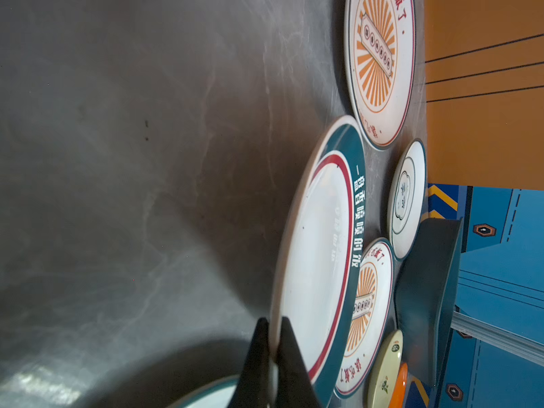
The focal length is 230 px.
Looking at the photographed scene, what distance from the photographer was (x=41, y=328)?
83 mm

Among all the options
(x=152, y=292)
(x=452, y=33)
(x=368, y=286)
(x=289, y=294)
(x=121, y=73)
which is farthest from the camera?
(x=452, y=33)

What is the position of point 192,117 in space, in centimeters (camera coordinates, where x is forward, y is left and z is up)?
(11.1, 3.9, 4.0)

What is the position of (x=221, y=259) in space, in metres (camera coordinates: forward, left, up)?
(0.135, 0.030, -0.030)

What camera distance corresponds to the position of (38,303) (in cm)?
8.1

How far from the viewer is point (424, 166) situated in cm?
40.9

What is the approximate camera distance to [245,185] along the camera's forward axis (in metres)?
0.141

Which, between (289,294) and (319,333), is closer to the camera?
(289,294)

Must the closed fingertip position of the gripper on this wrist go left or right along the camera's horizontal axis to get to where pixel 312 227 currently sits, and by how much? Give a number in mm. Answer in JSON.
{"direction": "right", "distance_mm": 28}

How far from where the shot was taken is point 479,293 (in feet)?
2.389

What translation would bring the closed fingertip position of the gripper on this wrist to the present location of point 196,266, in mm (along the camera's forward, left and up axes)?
(29, 41, 18)

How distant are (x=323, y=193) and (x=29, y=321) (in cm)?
14.8

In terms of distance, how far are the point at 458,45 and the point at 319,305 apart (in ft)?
1.572

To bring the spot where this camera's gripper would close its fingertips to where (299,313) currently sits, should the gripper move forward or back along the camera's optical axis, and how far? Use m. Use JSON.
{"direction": "forward", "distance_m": 0.054}

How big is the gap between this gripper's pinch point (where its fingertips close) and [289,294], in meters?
0.043

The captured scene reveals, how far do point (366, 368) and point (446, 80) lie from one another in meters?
0.486

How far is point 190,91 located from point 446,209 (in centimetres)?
70.4

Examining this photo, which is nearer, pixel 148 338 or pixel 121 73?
pixel 121 73

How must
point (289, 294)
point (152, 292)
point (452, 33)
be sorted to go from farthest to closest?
point (452, 33) → point (289, 294) → point (152, 292)

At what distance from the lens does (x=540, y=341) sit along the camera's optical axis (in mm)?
707

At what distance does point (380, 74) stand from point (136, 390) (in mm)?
319

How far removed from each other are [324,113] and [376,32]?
116 millimetres

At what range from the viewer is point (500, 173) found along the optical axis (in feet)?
1.554

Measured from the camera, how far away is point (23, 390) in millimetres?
82

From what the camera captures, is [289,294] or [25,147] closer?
[25,147]

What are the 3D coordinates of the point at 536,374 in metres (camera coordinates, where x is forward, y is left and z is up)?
(0.700, -0.808, -0.485)

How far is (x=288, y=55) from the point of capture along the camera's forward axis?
0.500 feet
